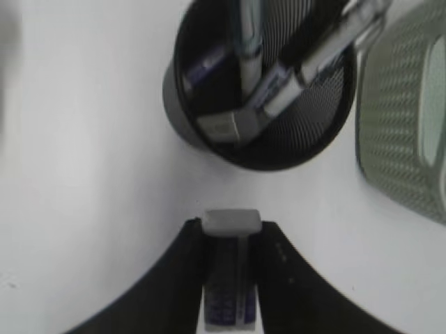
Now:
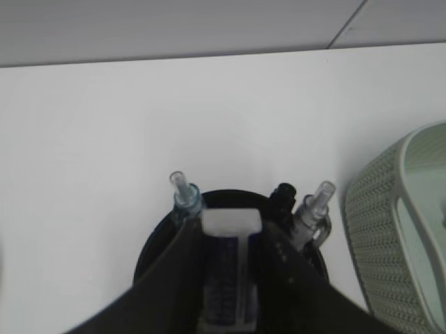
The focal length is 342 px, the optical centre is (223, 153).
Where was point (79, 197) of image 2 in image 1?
out of view
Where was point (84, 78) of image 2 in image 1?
out of view
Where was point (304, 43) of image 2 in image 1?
out of view
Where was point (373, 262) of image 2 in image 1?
[380, 122]
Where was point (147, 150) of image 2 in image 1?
out of view
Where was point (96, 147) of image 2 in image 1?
out of view
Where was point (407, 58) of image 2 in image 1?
out of view
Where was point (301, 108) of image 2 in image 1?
out of view
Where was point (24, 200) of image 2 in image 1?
out of view
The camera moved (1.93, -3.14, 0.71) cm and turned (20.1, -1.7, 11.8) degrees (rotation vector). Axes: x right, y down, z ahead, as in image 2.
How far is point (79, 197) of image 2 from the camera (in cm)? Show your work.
Same point in image 1: out of view, so can't triangulate
Depth by eye ≈ 24.2 cm
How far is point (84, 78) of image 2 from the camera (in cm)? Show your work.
Same point in image 1: out of view, so can't triangulate
Depth by eye ≈ 27.1 cm
